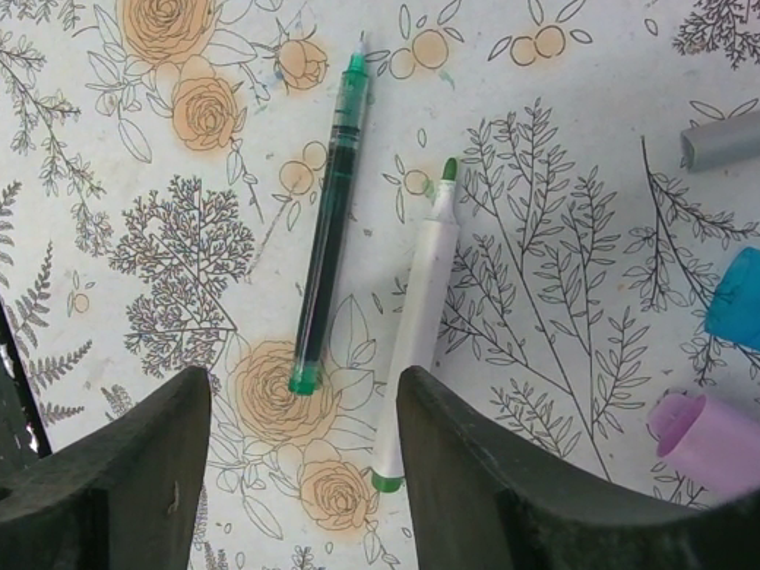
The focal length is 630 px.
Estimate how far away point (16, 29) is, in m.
0.252
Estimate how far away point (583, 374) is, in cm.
20.1
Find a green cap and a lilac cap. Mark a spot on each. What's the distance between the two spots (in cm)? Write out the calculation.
Green cap: at (388, 484), depth ≈ 21.3 cm
Lilac cap: at (715, 445), depth ≈ 17.6 cm
Gap in the image plane ≈ 9.0 cm
Depth gap = 21.3 - 17.6 = 3.7 cm
Total distance = √(gap in the image plane² + depth gap²) = √(9.0² + 3.7²) = 9.7 cm
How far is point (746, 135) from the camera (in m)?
0.176
